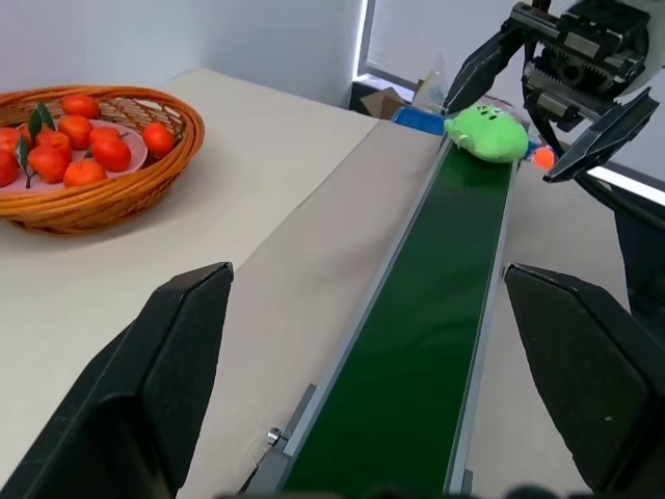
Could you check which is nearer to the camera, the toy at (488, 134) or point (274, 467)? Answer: Point (274, 467), I think.
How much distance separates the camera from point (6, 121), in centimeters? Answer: I'd say 46.0 centimeters.
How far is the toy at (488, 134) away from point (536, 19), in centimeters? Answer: ~23.6 centimeters
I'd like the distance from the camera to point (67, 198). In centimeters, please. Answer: I'd estimate 32.7 centimeters.
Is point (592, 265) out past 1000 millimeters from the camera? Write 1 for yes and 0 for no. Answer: 0
